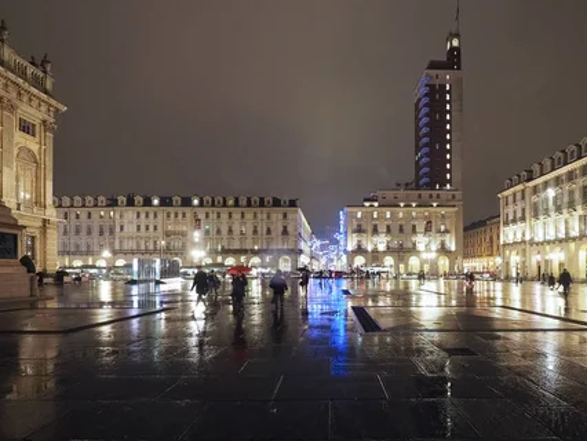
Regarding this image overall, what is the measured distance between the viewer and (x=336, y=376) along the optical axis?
24.4 feet

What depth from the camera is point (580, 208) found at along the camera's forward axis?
62156 millimetres

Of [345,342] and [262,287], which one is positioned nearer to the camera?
[345,342]

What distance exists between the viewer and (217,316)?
17954 mm

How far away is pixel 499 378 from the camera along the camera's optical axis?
23.4ft

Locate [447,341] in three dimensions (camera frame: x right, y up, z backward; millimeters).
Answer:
(3632, -2852, -11020)

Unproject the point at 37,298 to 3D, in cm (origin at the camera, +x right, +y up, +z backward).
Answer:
(-1318, -407, -2569)

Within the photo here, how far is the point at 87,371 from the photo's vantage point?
8.08m

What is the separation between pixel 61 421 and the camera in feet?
17.9

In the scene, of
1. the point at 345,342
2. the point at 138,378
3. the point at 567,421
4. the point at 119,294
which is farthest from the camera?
the point at 119,294

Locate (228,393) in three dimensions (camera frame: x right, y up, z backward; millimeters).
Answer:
(-883, -2366, -6556)

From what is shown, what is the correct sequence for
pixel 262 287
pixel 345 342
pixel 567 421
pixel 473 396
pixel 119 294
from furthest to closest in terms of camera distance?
pixel 262 287
pixel 119 294
pixel 345 342
pixel 473 396
pixel 567 421

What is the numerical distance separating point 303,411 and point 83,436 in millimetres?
2351

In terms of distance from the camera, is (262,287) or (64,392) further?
(262,287)

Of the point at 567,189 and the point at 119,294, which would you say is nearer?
the point at 119,294

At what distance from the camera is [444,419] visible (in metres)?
5.23

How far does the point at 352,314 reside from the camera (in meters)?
17.8

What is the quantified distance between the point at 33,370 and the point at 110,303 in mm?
15814

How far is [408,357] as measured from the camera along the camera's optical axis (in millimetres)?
8991

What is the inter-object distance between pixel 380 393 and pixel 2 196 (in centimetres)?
5001

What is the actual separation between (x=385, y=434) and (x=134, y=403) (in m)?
3.23

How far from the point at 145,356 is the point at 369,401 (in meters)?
5.16

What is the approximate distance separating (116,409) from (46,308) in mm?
17520
